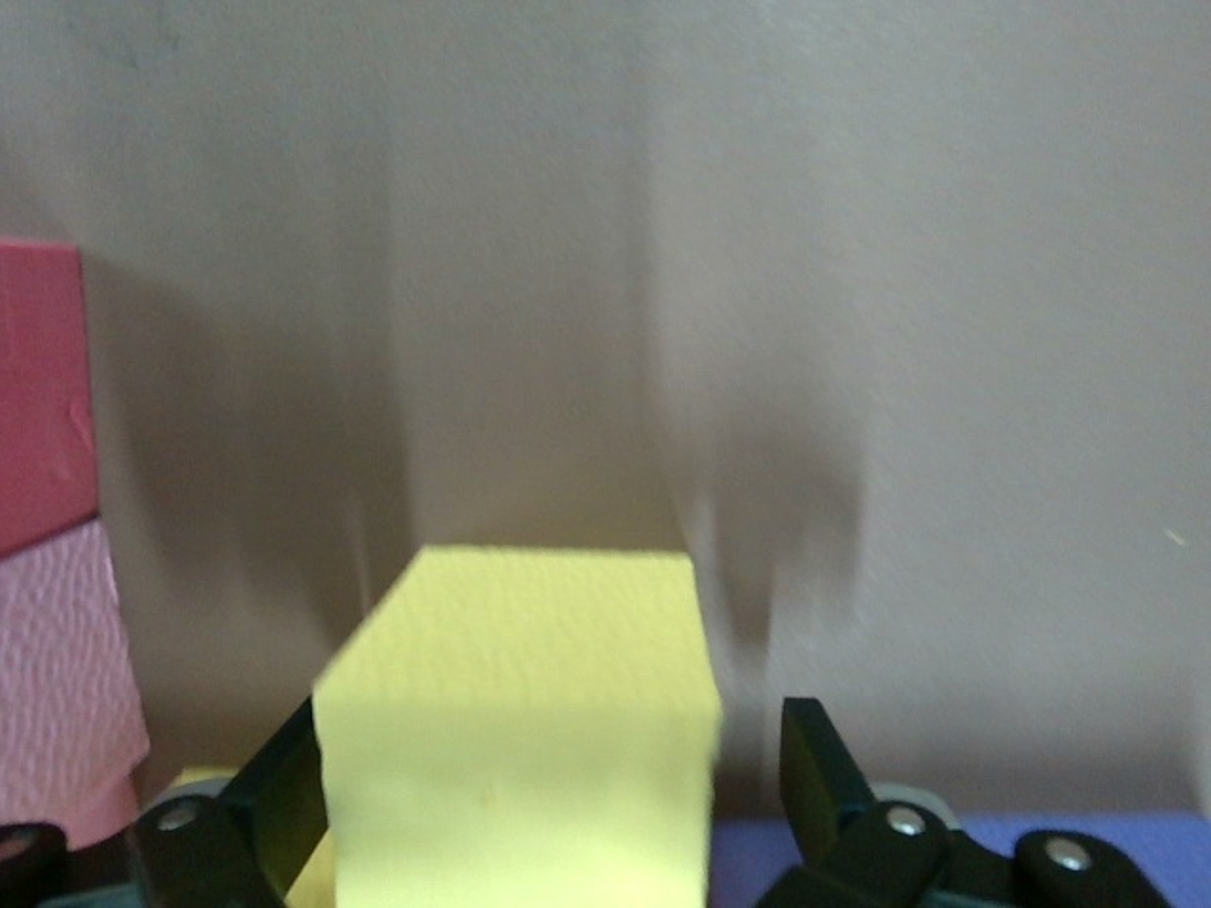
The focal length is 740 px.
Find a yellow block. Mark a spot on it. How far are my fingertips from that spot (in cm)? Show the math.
Where the fingertips would meet: at (565, 739), depth ≈ 16.4 cm
Yellow block: at (521, 731), depth ≈ 10.8 cm
Ahead = object depth - fingertip depth = 10.8 - 16.4 = -5.6 cm
Right of the fingertips ≈ -0.3 cm
Down from the fingertips ≈ -2.2 cm
Distance = sqrt(ahead^2 + right^2 + down^2) = sqrt((-5.6)^2 + (-0.3)^2 + (-2.2)^2) = 6.0 cm
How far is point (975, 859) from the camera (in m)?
0.10
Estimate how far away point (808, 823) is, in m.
0.13
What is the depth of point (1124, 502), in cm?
15.6
